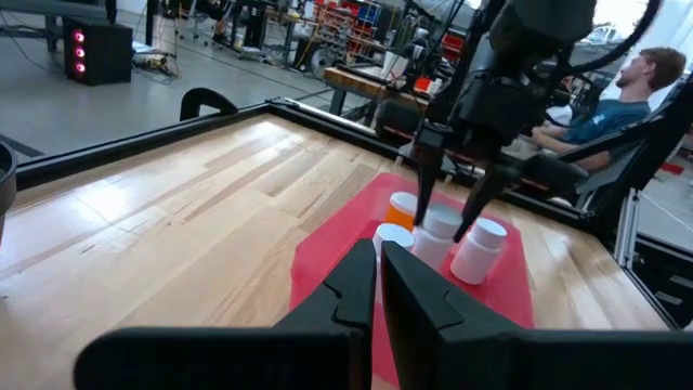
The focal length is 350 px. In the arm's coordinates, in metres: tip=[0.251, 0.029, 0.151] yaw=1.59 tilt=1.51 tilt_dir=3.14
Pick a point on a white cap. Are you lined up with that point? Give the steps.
White cap: at (444, 218)
Spot straight below the gripper: below the picture
Offset right in the picture: about 0.102 m
Offset up in the picture: about 0.203 m
Picture right, in the arm's axes = (cos(yaw), sin(yaw)) = (cos(1.59), sin(1.59)) = (-0.019, 1.000)
Picture up, in the arm's axes = (-sin(yaw), cos(yaw)) = (-1.000, -0.019)
Move = offset right * picture right + offset up * picture up = 0.102 * (-0.019, 1.000) + 0.203 * (-1.000, -0.019) = (-0.205, 0.098) m
Target = tip + move = (0.251, 0.029) + (-0.205, 0.098) = (0.046, 0.127) m
Distance to move = sqrt((-0.205)^2 + 0.098^2) = 0.227 m
Lined up (within 0.02 m)? 0.227 >= 0.02, so no
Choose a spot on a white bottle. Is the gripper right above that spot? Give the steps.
White bottle: at (480, 250)
Spot straight below the gripper: below the picture
Offset right in the picture: about 0.171 m
Offset up in the picture: about 0.238 m
Picture right, in the arm's axes = (cos(yaw), sin(yaw)) = (cos(1.59), sin(1.59)) = (-0.019, 1.000)
Picture up, in the arm's axes = (-sin(yaw), cos(yaw)) = (-1.000, -0.019)
Move = offset right * picture right + offset up * picture up = 0.171 * (-0.019, 1.000) + 0.238 * (-1.000, -0.019) = (-0.241, 0.166) m
Target = tip + move = (0.251, 0.029) + (-0.241, 0.166) = (0.010, 0.195) m
Distance to move = sqrt((-0.241)^2 + 0.166^2) = 0.293 m
Lined up (within 0.02 m)? 0.293 >= 0.02, so no
